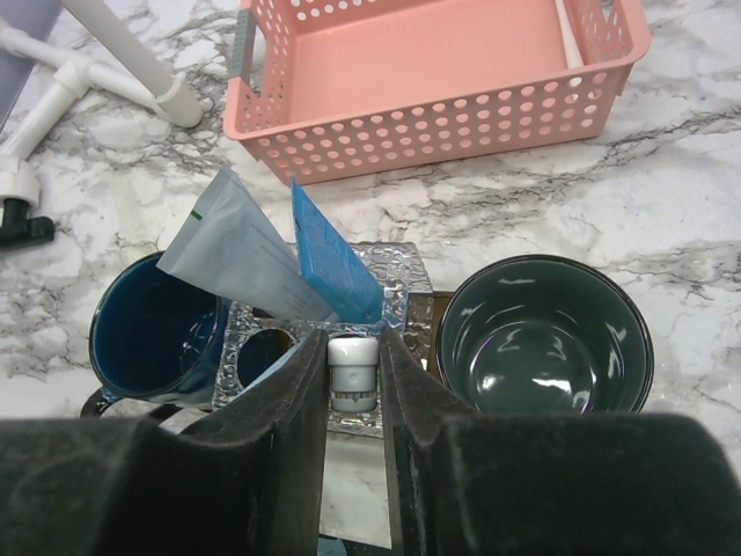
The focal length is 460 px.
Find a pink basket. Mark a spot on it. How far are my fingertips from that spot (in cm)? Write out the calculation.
Where the fingertips would meet: at (356, 341), depth ~ 14.9 cm
Pink basket: at (376, 86), depth ~ 42.6 cm
Ahead = object depth - fingertip depth = 42.6 - 14.9 = 27.7 cm
Right of the fingertips ~ 0.8 cm
Down from the fingertips ~ -20.3 cm
Total distance = sqrt(ahead**2 + right**2 + down**2) = sqrt(27.7**2 + 0.8**2 + (-20.3)**2) = 34.4 cm
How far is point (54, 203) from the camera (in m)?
0.492
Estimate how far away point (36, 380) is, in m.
0.411
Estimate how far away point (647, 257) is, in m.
0.310
